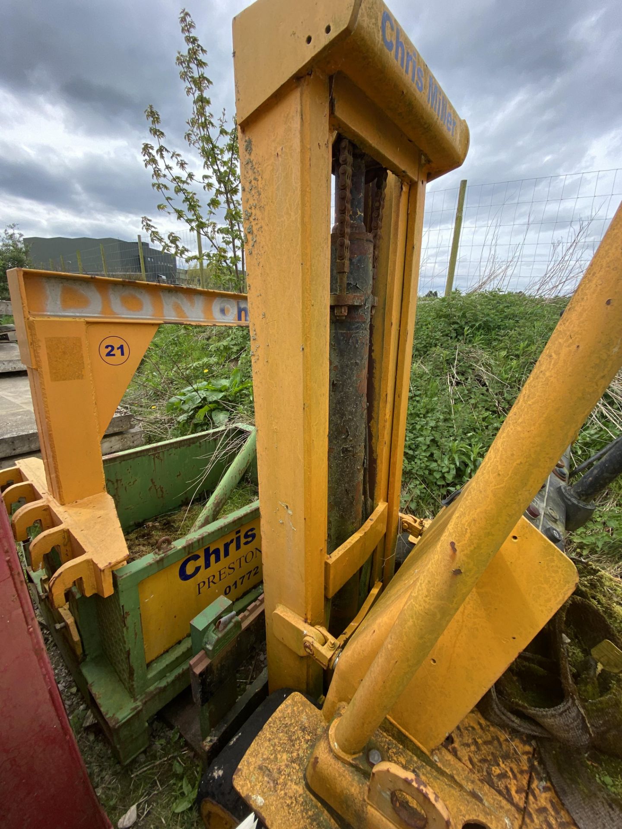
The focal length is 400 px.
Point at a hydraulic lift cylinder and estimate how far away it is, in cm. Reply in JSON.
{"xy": [348, 364], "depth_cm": 112.7}
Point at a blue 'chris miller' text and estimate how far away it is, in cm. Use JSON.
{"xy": [415, 71], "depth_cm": 84.4}
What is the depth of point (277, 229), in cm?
87.4
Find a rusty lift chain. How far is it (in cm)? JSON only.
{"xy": [343, 211], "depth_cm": 102.4}
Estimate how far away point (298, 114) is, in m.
0.789
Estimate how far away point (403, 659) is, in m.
0.677
